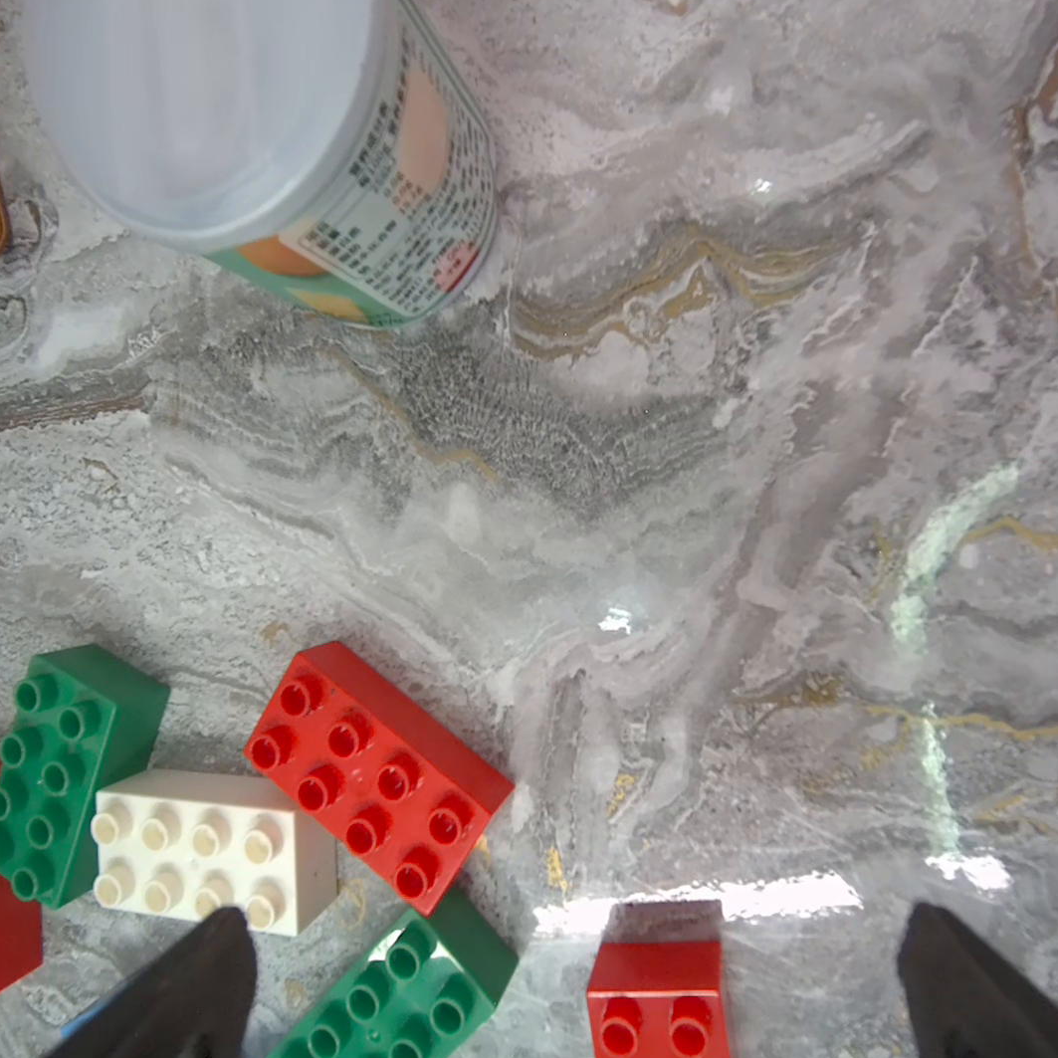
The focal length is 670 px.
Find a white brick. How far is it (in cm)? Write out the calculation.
Pixel: (195, 815)
Edge pixels: (92, 828), (335, 865)
Size in pixels = √((335 − 92)² + (865 − 828)²) = 246 px
Actual size ≈ 6.7 cm
Distance = focal length × actual size / size in pixels = 670 × 6.7 / 246 = 18.2 cm
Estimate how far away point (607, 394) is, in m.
0.170
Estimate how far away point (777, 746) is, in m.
0.164
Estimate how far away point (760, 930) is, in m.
0.167
